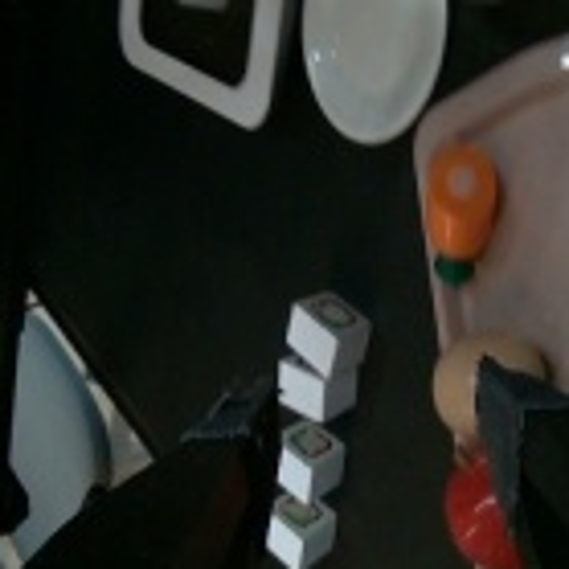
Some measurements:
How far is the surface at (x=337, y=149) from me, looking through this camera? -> roughly 41.5cm
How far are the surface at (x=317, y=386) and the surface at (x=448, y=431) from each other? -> roughly 8.7cm
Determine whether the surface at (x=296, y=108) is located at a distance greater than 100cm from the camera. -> no
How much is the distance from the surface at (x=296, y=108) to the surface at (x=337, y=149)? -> roughly 4.2cm
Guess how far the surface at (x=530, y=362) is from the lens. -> roughly 31.5cm
